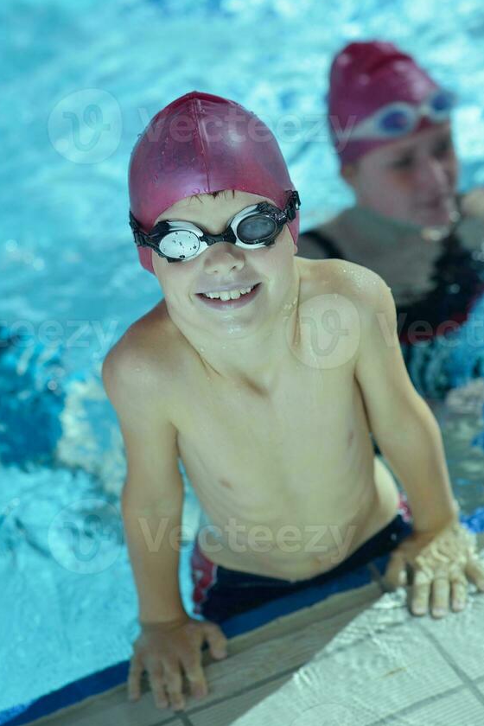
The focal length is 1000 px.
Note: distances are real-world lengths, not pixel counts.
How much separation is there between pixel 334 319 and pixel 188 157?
62 cm

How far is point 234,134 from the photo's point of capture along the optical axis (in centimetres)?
238

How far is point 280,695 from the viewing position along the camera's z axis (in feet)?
8.91

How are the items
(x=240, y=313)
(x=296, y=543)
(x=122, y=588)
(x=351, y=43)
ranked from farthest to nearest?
1. (x=351, y=43)
2. (x=122, y=588)
3. (x=296, y=543)
4. (x=240, y=313)

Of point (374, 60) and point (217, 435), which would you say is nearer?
point (217, 435)

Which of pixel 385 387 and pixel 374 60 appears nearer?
pixel 385 387

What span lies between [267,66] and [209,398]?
526cm

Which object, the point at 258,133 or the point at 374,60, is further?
the point at 374,60

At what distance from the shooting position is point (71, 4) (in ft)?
28.6

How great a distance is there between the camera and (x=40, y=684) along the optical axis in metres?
3.44

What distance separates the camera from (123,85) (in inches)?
289

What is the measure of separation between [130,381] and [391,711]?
3.60 ft

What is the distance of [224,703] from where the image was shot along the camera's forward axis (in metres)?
2.73

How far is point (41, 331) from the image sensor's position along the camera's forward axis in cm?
525

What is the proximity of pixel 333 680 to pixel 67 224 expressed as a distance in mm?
4062

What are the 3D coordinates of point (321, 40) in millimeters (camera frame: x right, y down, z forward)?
(612, -2497, 7693)

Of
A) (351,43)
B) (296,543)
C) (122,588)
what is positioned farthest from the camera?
(351,43)

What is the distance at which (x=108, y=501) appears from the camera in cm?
419

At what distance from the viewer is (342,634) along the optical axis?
2859 millimetres

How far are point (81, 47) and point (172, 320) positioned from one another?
5988mm

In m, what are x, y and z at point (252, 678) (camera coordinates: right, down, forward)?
(0.03, 0.87, 2.79)

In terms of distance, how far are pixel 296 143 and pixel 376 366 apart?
4144mm

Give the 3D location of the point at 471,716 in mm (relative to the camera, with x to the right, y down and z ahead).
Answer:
(580, 895, 2546)
